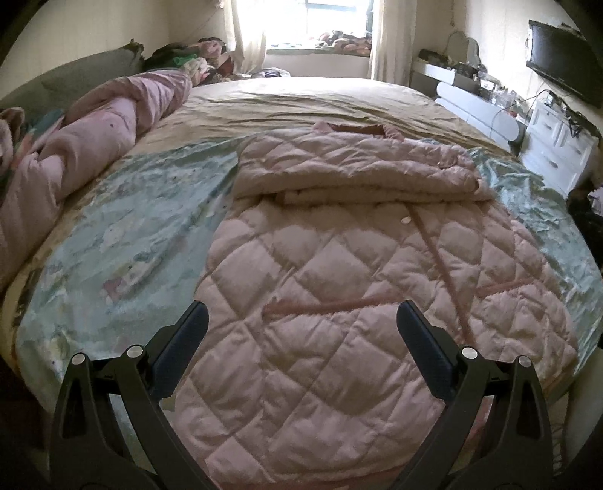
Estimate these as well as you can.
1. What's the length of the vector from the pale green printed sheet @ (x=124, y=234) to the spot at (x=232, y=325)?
From the pale green printed sheet @ (x=124, y=234) to the spot at (x=232, y=325) it is 31.3 cm.
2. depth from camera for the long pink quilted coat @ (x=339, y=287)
Relative to the camera, the long pink quilted coat @ (x=339, y=287) sits at a depth of 23.1 cm.
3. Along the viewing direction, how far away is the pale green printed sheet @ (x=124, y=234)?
The z-distance from the camera to the pale green printed sheet @ (x=124, y=234) is 34.1 cm.
